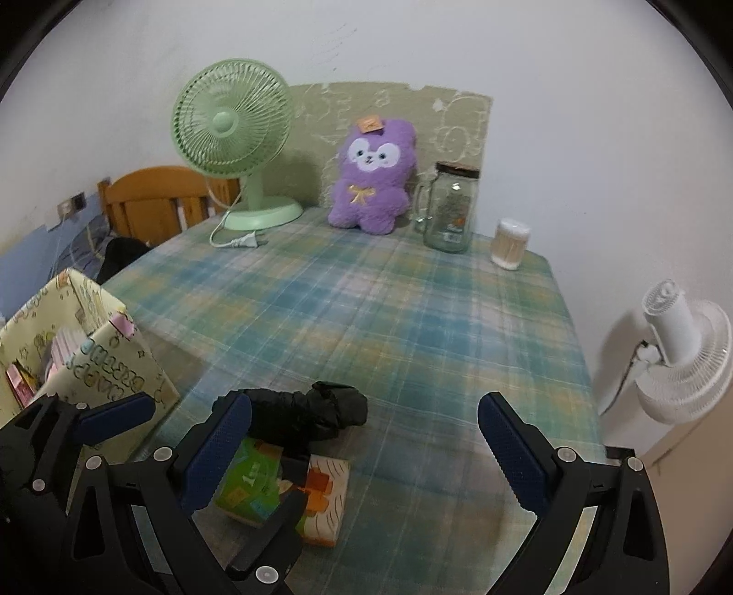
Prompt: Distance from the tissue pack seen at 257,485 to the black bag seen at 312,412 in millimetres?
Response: 56 mm

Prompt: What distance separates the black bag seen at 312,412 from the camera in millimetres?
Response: 155 mm

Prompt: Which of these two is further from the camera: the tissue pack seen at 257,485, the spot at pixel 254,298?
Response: the spot at pixel 254,298

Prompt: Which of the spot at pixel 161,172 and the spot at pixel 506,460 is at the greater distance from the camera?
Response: the spot at pixel 161,172

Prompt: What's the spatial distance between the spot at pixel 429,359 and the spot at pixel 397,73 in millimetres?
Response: 495 mm

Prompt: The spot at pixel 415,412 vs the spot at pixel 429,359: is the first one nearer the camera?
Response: yes

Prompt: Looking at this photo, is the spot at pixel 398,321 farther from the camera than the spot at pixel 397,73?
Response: no

